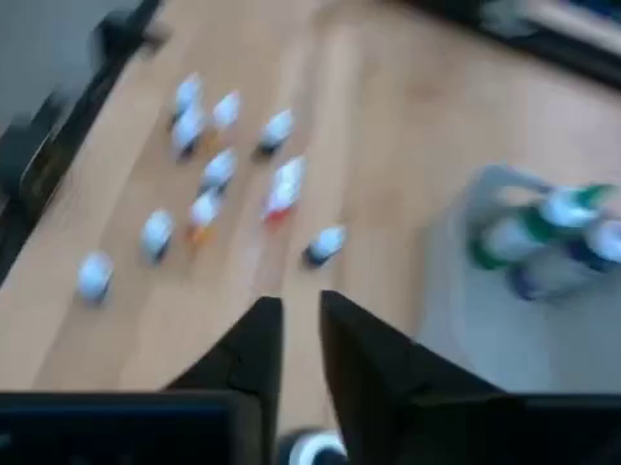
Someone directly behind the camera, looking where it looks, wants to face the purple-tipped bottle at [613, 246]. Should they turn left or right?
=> right
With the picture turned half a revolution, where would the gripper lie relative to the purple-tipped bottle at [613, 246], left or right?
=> right
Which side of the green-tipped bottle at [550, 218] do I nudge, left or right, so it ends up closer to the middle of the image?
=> right
